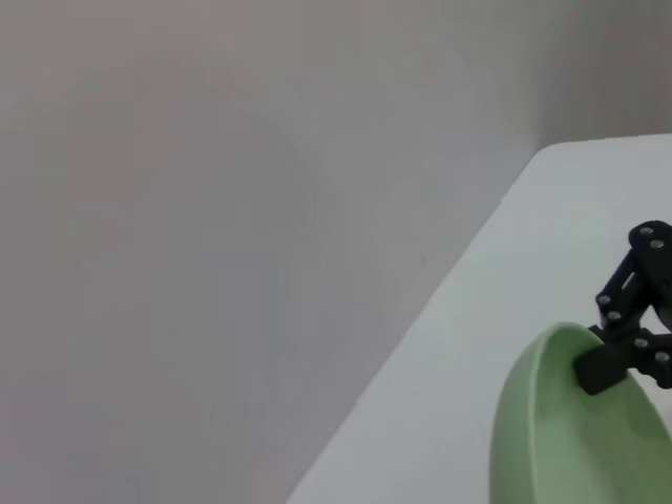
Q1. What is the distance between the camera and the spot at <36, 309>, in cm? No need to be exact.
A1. 41 cm.

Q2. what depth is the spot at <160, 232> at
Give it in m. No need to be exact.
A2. 0.47 m.

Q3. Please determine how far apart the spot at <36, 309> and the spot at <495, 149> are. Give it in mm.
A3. 598 mm.

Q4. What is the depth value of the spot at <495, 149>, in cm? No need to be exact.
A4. 82 cm.

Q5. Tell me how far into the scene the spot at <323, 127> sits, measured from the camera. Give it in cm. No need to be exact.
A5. 59 cm.

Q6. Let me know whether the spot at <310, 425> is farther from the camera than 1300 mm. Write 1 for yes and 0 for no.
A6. 0

